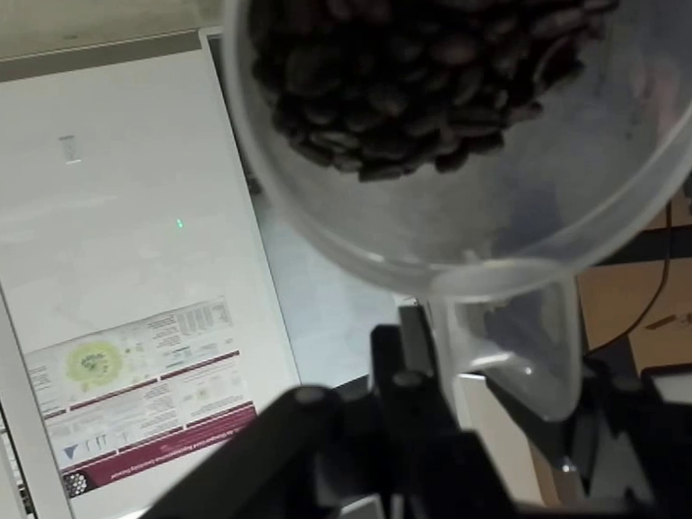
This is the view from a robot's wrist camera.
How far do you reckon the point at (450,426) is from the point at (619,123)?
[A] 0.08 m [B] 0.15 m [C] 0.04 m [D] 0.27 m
A
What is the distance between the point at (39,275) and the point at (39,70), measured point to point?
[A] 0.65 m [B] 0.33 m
A
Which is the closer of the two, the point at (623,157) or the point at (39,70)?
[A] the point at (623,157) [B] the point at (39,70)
A
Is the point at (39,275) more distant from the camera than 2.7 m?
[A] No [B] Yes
A
